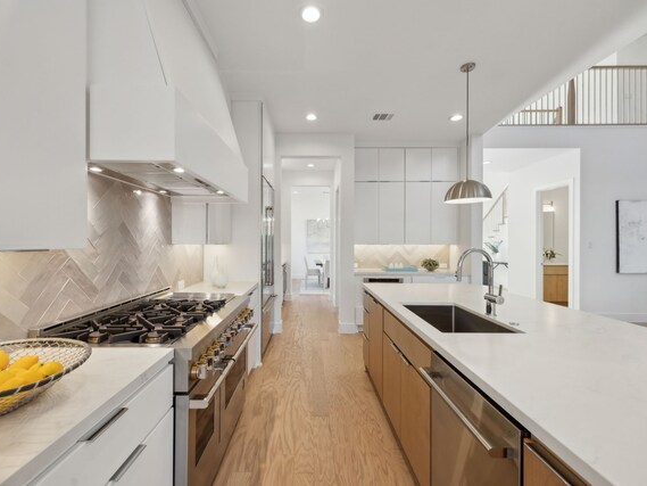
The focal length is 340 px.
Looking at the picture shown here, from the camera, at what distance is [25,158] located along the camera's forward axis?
0.99 meters

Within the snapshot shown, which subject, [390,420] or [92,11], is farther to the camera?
[390,420]

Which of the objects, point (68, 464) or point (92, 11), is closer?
point (68, 464)

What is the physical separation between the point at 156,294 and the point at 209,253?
1.21 meters

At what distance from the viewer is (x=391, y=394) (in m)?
2.28

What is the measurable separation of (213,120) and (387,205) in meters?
3.90

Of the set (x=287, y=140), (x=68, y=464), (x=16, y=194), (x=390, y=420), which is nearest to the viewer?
(x=68, y=464)

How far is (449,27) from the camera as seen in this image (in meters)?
2.64

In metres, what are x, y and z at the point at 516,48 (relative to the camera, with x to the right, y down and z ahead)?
(1.63, -1.64, 2.94)

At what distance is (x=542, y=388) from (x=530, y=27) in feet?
9.25

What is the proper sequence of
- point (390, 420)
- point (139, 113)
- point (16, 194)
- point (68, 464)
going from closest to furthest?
point (68, 464) → point (16, 194) → point (139, 113) → point (390, 420)

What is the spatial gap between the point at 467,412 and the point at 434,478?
532 millimetres

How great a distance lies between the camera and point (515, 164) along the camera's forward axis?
7.02m

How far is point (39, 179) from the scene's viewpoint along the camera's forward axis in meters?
1.05

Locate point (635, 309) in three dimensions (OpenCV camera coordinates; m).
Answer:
(5.14, 1.09, 5.84)

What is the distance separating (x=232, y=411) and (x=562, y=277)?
7703 millimetres

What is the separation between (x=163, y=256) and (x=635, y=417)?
2755 mm

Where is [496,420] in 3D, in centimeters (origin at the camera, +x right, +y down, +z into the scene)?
(50, 52, 102)

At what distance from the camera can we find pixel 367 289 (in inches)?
129

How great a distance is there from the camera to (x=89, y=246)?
1779mm

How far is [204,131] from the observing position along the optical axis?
5.95ft

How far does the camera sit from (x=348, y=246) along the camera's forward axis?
5.17 metres

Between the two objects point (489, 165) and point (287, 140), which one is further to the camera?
point (489, 165)
